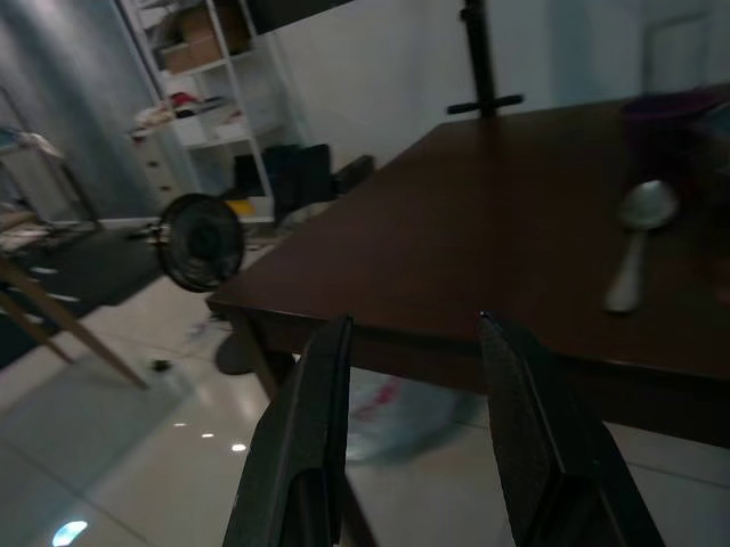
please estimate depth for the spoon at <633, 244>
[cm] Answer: around 37.7 centimeters
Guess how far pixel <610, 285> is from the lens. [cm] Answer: around 33.9 centimeters
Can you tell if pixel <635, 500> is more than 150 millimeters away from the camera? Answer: nope
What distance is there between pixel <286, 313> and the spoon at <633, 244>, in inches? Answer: around 11.9 inches
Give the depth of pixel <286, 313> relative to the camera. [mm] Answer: around 434 millimeters
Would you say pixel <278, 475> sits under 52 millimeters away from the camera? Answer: nope
